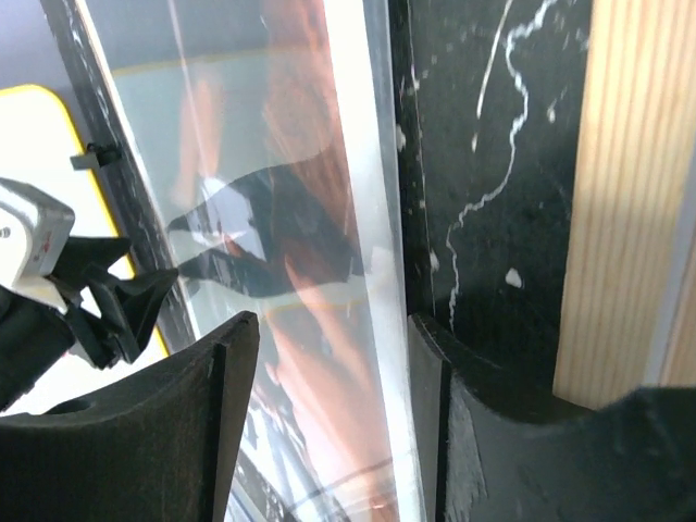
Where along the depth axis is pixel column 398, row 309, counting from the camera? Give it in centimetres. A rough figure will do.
approximately 15 centimetres
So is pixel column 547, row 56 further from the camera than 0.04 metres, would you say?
yes
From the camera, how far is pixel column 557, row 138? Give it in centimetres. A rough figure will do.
approximately 9 centimetres
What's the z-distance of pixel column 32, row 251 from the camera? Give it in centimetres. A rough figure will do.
approximately 24 centimetres
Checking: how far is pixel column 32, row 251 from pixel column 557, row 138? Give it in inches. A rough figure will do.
approximately 10 inches
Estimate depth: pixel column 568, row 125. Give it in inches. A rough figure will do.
approximately 3 inches
